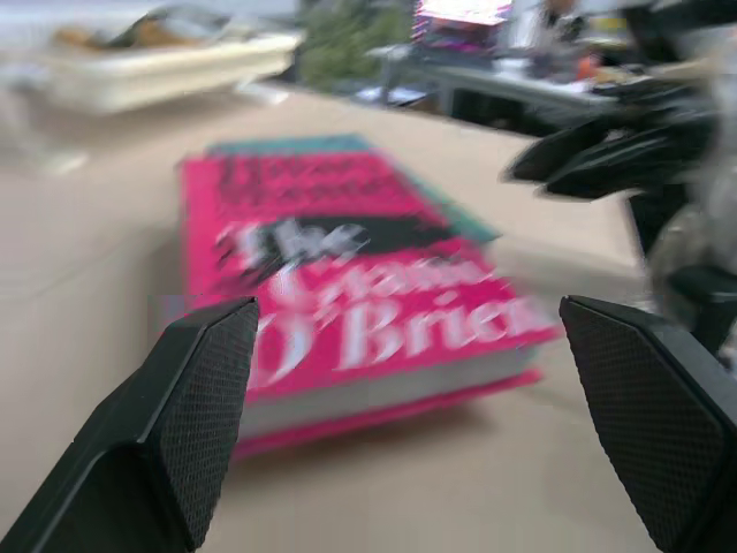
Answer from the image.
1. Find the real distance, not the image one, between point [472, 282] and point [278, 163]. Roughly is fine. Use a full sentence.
Taking depth into account, point [472, 282] and point [278, 163] are 189 mm apart.
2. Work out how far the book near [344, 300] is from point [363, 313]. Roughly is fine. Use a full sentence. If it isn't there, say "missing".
distance from the book near [344, 300] to point [363, 313] is roughly 13 mm
